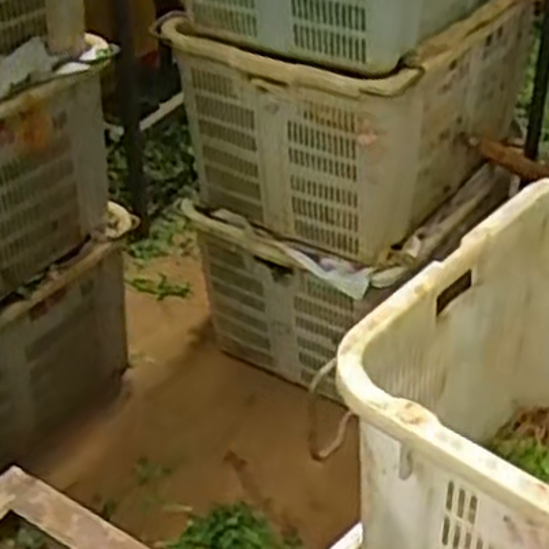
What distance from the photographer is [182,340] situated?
193.7 centimetres

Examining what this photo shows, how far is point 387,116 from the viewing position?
1336mm

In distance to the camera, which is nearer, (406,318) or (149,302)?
(406,318)

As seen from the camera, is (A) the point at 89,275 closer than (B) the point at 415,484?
No

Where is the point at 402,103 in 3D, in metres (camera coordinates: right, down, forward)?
(0.191, -0.257, 1.330)

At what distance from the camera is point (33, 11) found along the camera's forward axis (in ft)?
4.449

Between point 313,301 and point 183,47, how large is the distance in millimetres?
499

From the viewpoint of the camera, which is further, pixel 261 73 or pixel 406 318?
pixel 261 73

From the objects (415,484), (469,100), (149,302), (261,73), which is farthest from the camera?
(149,302)

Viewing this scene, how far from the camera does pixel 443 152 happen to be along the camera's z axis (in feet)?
5.094

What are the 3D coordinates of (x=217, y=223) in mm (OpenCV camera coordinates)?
(-103, -94, 1651)

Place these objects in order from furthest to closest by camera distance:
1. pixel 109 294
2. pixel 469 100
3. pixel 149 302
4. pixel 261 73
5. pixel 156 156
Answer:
pixel 156 156 → pixel 149 302 → pixel 109 294 → pixel 469 100 → pixel 261 73

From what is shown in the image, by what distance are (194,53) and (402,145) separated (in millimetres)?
375

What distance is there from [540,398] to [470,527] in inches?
16.51

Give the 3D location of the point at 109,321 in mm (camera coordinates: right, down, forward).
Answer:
(-325, 92, 1811)

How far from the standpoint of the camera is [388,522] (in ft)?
2.797

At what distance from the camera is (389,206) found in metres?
1.483

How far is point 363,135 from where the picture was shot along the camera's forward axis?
1.368 metres

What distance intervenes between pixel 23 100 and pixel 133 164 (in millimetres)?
1021

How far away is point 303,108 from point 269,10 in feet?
0.523

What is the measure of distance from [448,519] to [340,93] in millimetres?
736

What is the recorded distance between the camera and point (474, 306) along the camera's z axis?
999mm

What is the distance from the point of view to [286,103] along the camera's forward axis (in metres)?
1.412
